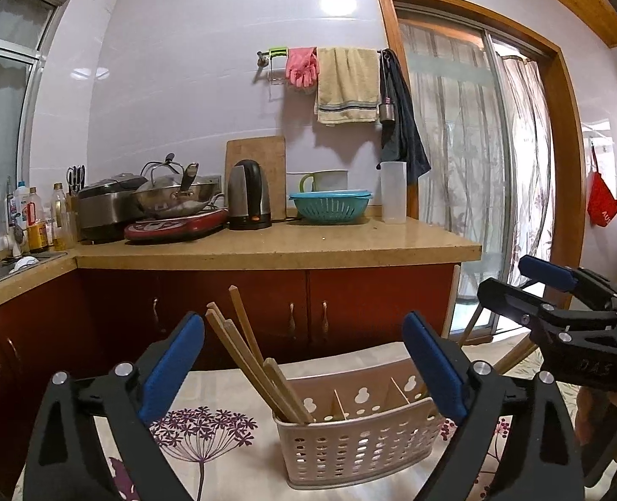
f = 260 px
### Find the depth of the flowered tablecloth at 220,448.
258mm.

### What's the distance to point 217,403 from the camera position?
355mm.

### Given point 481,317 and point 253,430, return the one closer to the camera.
Point 253,430.

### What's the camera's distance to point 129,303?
594mm.

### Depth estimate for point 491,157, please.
1146mm.

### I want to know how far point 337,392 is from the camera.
237mm.

